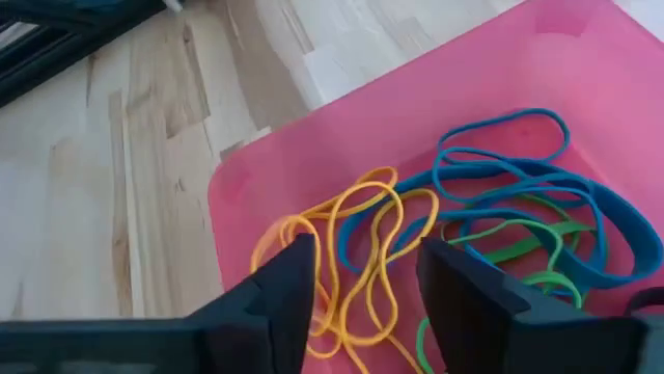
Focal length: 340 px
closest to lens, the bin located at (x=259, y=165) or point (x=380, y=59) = bin located at (x=259, y=165)
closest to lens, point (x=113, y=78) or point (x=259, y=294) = point (x=259, y=294)
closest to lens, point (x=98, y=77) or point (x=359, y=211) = point (x=359, y=211)
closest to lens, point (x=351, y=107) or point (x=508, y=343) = point (x=508, y=343)
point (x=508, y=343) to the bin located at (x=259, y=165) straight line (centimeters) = 14
